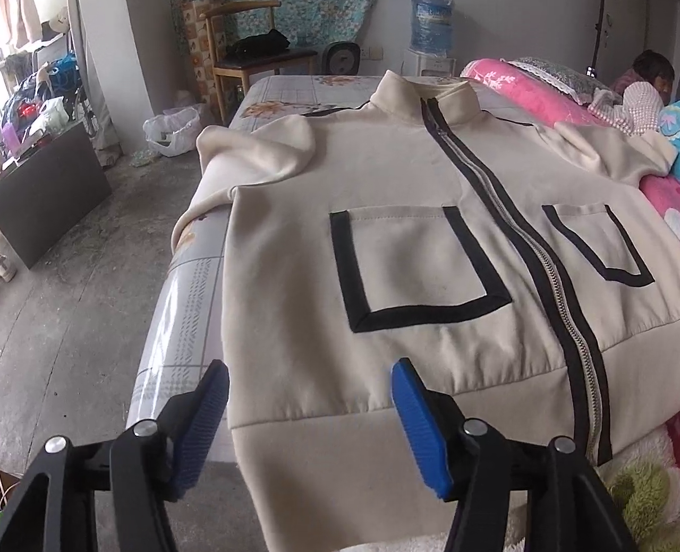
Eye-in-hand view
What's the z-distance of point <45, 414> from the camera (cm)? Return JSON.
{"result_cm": 55}

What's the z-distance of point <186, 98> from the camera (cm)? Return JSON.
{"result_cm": 153}

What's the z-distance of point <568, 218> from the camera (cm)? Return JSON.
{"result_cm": 29}

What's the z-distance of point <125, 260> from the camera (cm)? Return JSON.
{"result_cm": 94}

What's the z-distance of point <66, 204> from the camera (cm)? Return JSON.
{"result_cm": 100}

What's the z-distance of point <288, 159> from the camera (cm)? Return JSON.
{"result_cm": 33}

